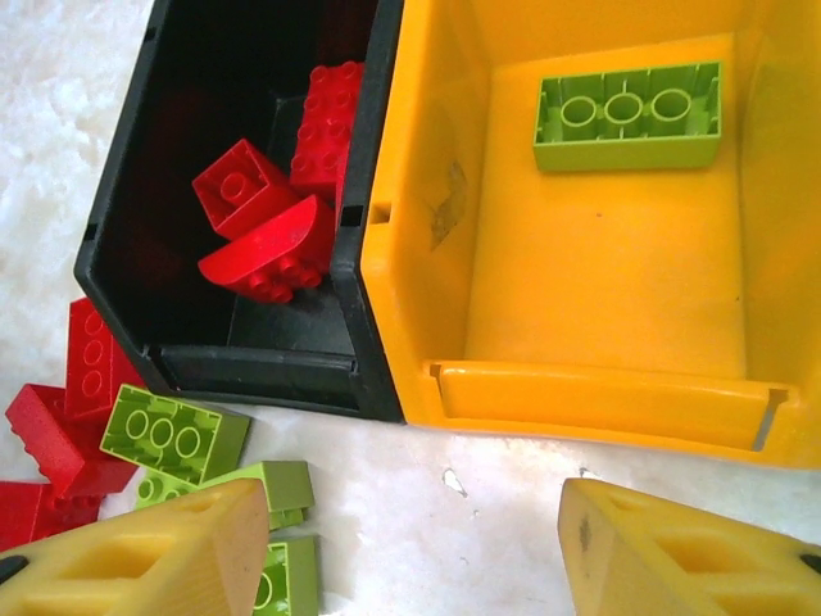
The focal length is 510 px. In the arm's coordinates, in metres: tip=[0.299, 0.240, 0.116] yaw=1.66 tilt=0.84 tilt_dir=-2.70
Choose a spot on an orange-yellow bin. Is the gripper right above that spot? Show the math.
Orange-yellow bin: at (603, 393)
Going straight down, the gripper lands at: (516, 492)
Offset right in the picture ~ 0.035 m
Offset up in the picture ~ 0.028 m
Picture right, in the arm's axes = (cos(yaw), sin(yaw)) = (cos(1.66), sin(1.66)) = (-0.089, 0.996)
Picture up, in the arm's axes = (-sin(yaw), cos(yaw)) = (-0.996, -0.089)
Move = offset right * picture right + offset up * picture up = 0.035 * (-0.089, 0.996) + 0.028 * (-0.996, -0.089) = (-0.031, 0.032) m
Goal = tip + move = (0.299, 0.240) + (-0.031, 0.032) = (0.268, 0.272) m
Length of the move = sqrt((-0.031)**2 + 0.032**2) = 0.045 m
Lined up (within 0.02 m)? 0.045 >= 0.02, so no
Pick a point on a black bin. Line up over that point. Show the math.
Black bin: at (257, 374)
Going straight down, the gripper lands at: (516, 492)
Offset right in the picture ~ -0.089 m
Offset up in the picture ~ 0.044 m
Picture right, in the arm's axes = (cos(yaw), sin(yaw)) = (cos(1.66), sin(1.66)) = (-0.089, 0.996)
Picture up, in the arm's axes = (-sin(yaw), cos(yaw)) = (-0.996, -0.089)
Move = offset right * picture right + offset up * picture up = -0.089 * (-0.089, 0.996) + 0.044 * (-0.996, -0.089) = (-0.036, -0.093) m
Goal = tip + move = (0.299, 0.240) + (-0.036, -0.093) = (0.263, 0.147) m
Length of the move = sqrt((-0.036)**2 + (-0.093)**2) = 0.100 m
Already lined up (within 0.02 m)? 0.100 >= 0.02, so no
